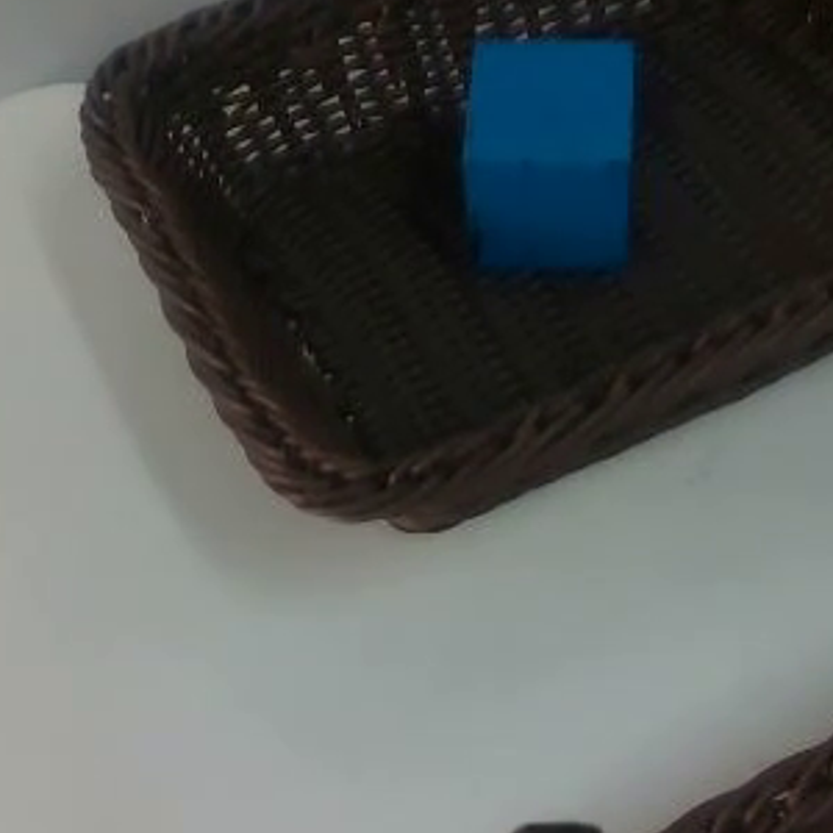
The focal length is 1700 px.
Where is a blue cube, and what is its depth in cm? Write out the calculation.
Location: (548, 156)
Opposite edges: (543, 269), (552, 39)
Size in pixels = √((552 - 543)² + (269 - 39)²) = 230 px
Real size ≈ 6.9 cm
Depth = focal length × real size / size in pixels = 1700 × 6.9 / 230 = 51.0 cm
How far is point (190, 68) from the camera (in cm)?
52.6
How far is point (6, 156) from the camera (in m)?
0.598
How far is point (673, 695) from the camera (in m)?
0.479
